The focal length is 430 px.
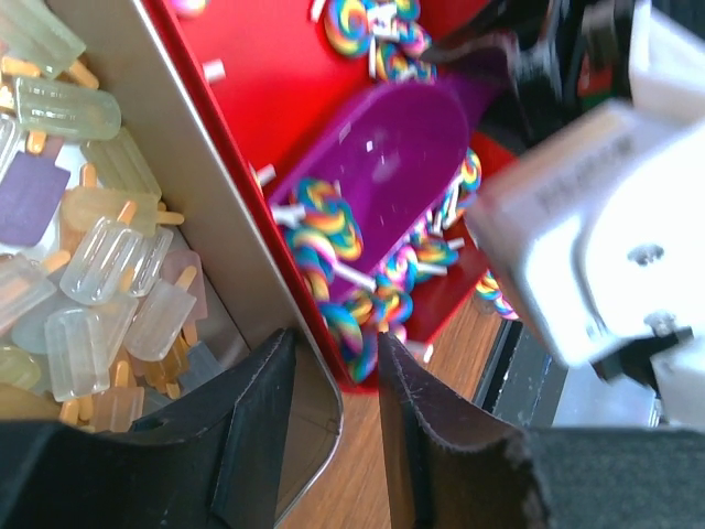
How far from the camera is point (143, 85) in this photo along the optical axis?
116 mm

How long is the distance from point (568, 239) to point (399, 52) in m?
0.197

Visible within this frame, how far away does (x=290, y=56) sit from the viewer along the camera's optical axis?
19.3cm

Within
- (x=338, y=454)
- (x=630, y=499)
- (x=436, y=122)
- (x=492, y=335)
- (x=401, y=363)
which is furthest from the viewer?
(x=492, y=335)

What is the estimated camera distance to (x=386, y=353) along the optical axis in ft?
0.390

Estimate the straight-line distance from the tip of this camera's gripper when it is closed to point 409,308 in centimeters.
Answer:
7.3

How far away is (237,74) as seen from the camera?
0.575ft

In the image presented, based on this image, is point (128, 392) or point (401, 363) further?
point (128, 392)

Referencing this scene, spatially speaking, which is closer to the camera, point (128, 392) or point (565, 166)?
point (565, 166)

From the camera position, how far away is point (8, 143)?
0.120 m

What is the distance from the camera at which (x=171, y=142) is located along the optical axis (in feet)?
0.410

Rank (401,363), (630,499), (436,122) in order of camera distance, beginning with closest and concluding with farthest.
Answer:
1. (630,499)
2. (401,363)
3. (436,122)

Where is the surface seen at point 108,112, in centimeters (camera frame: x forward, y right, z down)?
(13.4, -7.9, -4.9)

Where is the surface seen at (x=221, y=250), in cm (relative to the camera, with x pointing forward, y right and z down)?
(14.5, -4.7, -0.6)

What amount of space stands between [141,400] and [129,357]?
0.016 meters

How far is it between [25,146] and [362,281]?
0.131 m

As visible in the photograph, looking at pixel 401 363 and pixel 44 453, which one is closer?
pixel 44 453

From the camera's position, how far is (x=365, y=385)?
0.159 metres

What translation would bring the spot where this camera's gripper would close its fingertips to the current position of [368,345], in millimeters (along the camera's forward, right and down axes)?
(16, 12, 5)

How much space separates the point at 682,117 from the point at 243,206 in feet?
0.340

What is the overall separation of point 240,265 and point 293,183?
58mm

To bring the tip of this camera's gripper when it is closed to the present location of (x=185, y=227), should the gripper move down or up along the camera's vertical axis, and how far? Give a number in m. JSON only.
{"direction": "up", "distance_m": 0.039}

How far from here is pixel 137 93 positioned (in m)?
0.121

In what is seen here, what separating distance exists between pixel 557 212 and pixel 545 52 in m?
0.062

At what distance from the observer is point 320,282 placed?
6.78 inches

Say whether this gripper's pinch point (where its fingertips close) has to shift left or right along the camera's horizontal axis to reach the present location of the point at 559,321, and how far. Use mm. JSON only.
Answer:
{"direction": "right", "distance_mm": 48}

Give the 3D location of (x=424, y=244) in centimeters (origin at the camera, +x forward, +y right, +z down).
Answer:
(24.7, 3.7, -1.4)
